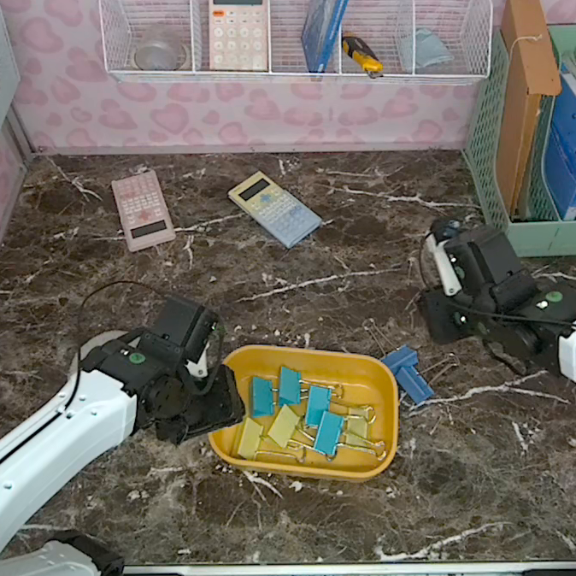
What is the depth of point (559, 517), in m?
0.816
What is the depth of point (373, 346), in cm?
96.8
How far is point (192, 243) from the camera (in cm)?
110.0
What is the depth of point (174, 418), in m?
0.713
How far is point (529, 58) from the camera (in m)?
0.869
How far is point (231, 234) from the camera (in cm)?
110.9
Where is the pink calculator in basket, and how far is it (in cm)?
(237, 16), 95.9 cm
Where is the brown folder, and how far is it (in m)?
(531, 72), 0.852 m
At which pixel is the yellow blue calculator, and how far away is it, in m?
(262, 197), 1.142 m
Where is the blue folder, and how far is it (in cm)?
(573, 133), 98.9 cm
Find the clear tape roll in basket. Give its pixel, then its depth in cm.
(151, 55), 97.8 cm
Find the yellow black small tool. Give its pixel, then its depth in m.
(369, 61), 0.943 m
